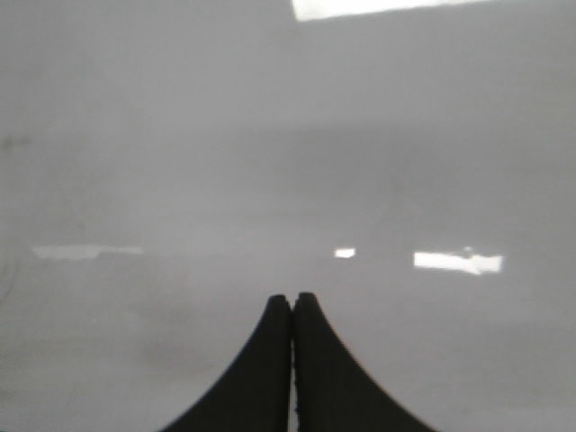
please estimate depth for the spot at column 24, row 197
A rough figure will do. Approximately 21cm.
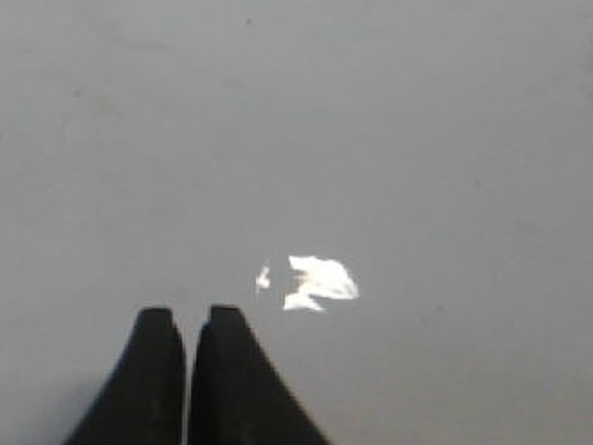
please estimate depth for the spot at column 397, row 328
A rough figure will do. Approximately 15cm.
